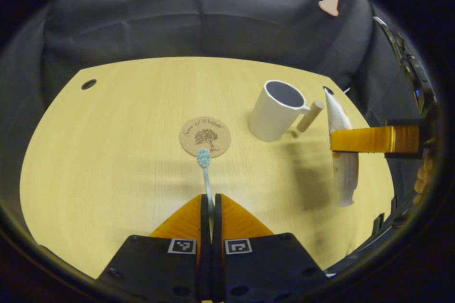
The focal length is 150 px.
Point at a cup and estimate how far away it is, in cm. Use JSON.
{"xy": [280, 106], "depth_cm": 21.9}
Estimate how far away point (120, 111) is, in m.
0.307
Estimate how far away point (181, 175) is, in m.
0.231
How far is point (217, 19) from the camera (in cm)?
48.9
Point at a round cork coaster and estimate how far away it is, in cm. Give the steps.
Pixel: (205, 133)
Endpoints: (179, 134), (230, 138)
Size in pixels = √((230 − 179)² + (138 − 134)²) = 51 px
Actual size ≈ 9.5 cm
Distance from the camera = focal length × actual size ÷ size in pixels = 150 × 9.5 ÷ 51 = 27.9 cm
